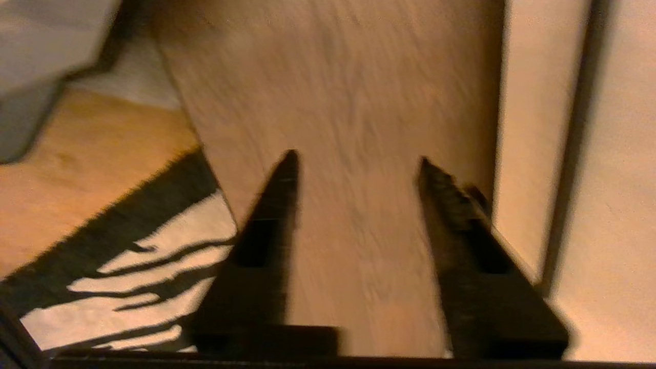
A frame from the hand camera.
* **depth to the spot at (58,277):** 22.9in
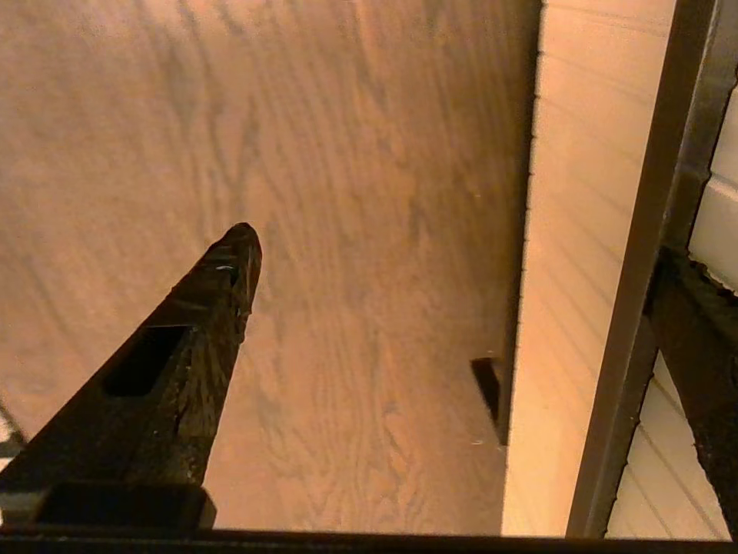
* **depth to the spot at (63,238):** 14.7in
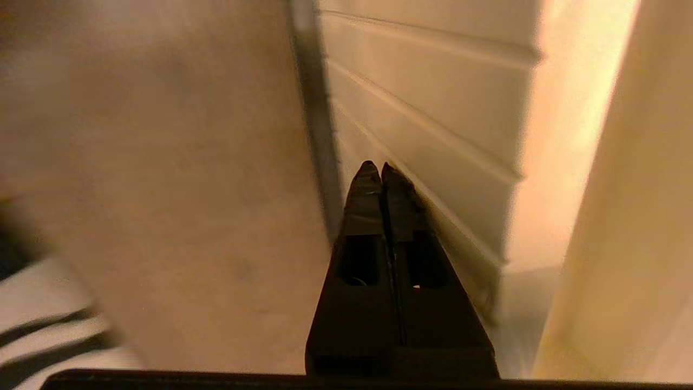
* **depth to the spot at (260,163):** 18.5in
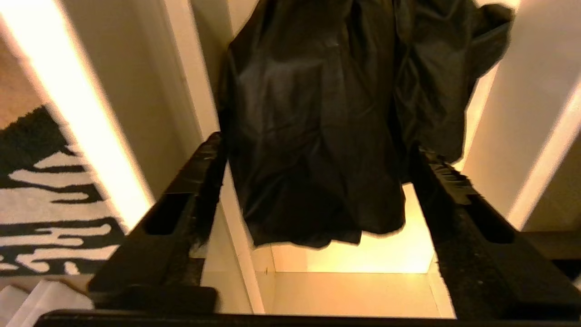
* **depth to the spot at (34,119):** 21.0in
